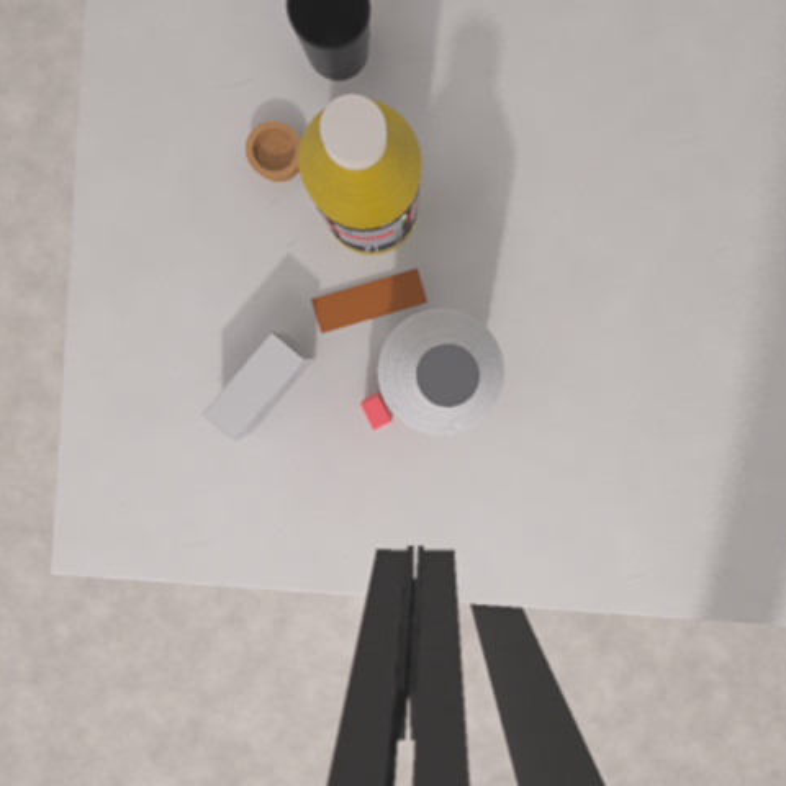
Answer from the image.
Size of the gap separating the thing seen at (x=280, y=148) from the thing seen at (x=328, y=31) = 4 cm
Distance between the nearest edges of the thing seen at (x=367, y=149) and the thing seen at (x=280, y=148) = 2 cm
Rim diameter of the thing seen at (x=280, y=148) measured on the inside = 3 cm
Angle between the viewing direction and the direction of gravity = 4°
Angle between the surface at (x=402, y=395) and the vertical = 34°
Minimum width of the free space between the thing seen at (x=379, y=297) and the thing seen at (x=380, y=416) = 5 cm
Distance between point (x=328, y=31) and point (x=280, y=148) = 9 cm
